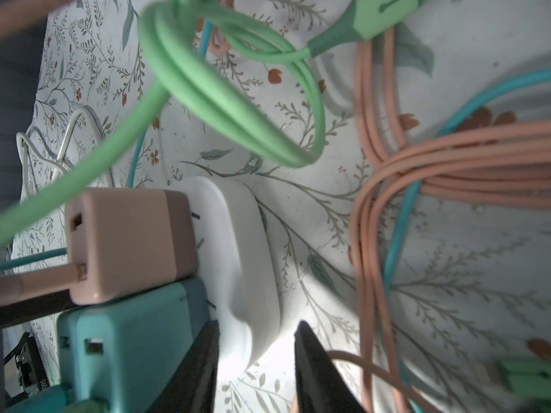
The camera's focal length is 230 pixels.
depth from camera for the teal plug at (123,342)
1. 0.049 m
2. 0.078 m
2
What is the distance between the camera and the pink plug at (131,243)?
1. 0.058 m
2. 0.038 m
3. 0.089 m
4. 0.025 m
3
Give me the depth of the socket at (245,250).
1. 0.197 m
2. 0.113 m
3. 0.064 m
2
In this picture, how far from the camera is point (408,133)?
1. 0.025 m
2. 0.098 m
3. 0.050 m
2
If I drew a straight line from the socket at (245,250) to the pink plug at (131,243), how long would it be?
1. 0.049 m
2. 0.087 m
1
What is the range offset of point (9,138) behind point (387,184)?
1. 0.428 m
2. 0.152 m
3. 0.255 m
3
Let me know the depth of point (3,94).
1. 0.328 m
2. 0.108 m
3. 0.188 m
1
